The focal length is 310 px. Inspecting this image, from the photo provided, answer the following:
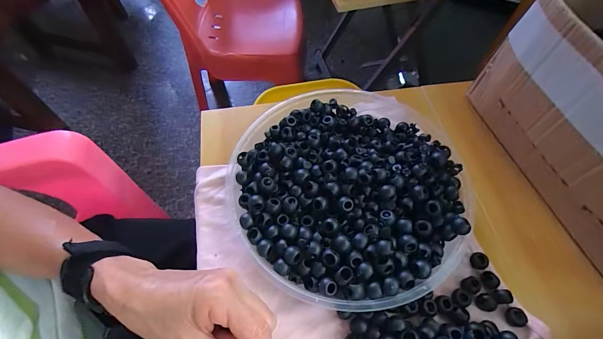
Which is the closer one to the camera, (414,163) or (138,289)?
(138,289)

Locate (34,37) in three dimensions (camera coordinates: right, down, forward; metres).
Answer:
(-0.938, -0.465, 1.079)

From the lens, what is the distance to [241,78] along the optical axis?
30.68 inches

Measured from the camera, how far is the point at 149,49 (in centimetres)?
121.5

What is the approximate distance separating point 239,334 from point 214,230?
0.123 m

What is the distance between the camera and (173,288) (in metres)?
0.229

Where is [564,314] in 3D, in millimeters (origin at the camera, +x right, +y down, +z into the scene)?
(239, 132, 279)

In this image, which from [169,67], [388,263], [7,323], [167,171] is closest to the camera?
[388,263]

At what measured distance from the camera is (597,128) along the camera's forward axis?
247 millimetres

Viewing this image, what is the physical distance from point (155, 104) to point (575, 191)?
1.136 metres

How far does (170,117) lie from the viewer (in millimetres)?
1042

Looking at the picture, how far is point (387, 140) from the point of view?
340 millimetres

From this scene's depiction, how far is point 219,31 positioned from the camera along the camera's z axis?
0.868 meters

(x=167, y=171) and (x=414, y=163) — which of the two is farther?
(x=167, y=171)

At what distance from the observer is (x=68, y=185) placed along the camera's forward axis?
0.436 m

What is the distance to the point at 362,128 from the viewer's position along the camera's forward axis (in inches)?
14.00

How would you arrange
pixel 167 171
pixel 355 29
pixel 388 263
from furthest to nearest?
pixel 355 29 > pixel 167 171 > pixel 388 263

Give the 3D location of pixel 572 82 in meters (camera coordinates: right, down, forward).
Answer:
(0.230, -0.074, 0.261)

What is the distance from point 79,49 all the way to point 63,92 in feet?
0.542

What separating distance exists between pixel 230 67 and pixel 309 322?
25.94 inches

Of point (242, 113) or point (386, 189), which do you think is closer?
point (386, 189)

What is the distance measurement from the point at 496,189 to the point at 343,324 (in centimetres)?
25.0

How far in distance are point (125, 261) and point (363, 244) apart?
206 millimetres
